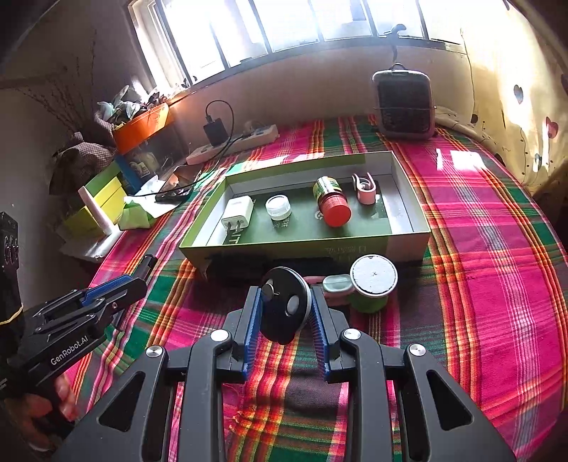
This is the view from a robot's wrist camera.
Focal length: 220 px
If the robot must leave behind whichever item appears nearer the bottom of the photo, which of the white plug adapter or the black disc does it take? the white plug adapter
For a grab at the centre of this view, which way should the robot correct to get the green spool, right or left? right
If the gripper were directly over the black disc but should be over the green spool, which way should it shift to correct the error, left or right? right
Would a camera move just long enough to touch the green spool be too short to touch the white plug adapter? yes
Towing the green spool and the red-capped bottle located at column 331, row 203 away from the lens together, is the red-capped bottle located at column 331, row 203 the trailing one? no
